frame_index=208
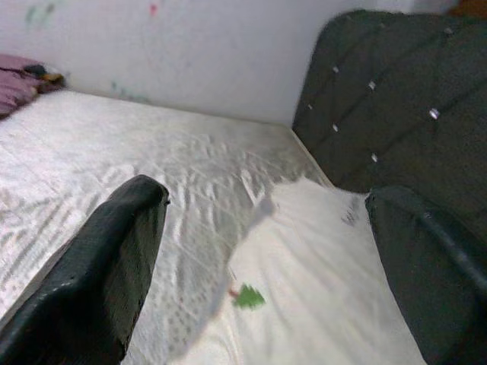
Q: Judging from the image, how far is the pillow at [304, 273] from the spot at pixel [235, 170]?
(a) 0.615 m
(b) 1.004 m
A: a
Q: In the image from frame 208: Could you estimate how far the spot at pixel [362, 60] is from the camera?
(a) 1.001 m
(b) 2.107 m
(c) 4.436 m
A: a
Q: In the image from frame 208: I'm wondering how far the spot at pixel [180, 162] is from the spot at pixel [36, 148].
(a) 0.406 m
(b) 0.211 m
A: a
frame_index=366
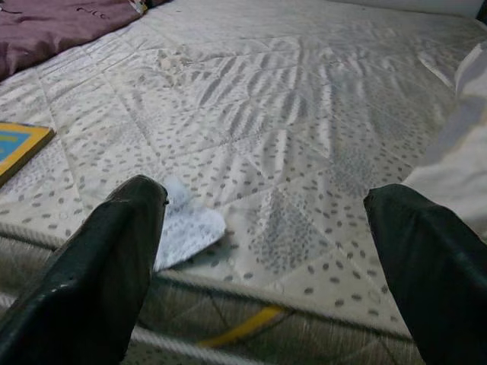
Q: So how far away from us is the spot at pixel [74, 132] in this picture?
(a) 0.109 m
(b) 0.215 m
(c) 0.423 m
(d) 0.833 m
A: c
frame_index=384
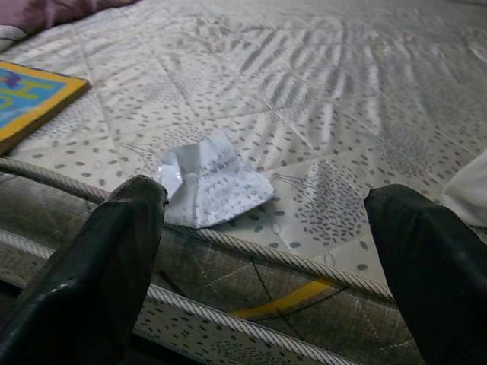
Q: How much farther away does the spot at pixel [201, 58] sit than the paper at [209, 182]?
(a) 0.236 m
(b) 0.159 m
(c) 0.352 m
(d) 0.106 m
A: a
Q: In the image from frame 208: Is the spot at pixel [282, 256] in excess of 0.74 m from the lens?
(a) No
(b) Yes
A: a
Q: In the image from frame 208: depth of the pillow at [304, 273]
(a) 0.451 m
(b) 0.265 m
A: a
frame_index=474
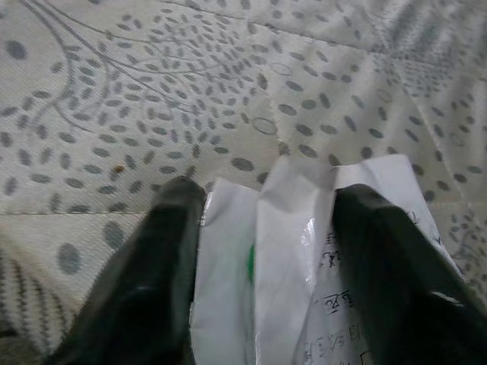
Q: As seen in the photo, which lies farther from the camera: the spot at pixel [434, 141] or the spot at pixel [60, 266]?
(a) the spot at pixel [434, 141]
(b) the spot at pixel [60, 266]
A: a
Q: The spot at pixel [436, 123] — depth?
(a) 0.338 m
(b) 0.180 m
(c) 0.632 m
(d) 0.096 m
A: b
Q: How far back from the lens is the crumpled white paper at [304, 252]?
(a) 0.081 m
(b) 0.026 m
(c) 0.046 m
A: a
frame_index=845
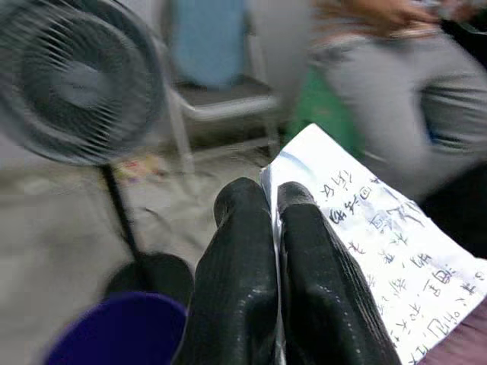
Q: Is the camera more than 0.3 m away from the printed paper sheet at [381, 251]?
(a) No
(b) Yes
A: a
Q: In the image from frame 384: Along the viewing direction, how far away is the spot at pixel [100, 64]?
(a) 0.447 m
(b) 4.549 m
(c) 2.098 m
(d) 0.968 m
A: a
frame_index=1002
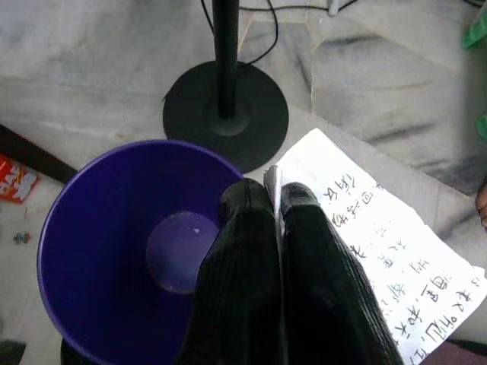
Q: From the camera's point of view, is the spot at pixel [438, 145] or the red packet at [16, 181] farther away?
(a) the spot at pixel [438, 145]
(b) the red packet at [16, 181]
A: a
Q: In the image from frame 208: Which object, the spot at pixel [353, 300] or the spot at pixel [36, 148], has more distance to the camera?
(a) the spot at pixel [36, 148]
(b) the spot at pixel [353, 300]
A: a
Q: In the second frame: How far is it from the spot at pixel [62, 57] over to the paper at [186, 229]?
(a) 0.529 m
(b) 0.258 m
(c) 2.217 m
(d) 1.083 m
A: a
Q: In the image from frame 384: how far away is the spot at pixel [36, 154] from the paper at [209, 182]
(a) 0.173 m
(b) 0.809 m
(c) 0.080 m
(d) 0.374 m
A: a
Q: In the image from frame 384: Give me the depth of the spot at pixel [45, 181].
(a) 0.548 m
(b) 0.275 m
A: b
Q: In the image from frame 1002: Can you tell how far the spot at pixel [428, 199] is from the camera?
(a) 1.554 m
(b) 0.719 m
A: b
